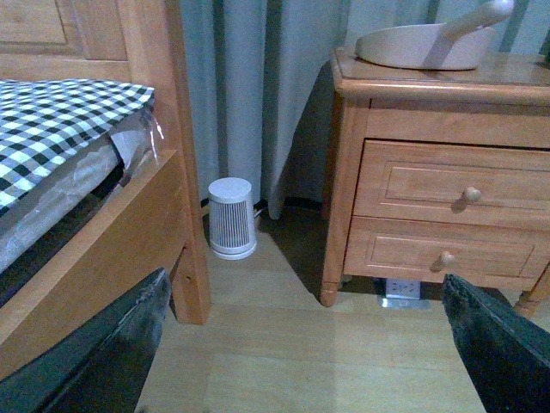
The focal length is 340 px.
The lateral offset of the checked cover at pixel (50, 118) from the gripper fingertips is 8.5 in to the left.
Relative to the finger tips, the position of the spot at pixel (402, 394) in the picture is lower.
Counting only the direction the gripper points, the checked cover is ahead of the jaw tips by 9.4 in.
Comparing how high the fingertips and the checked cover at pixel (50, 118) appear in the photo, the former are lower.
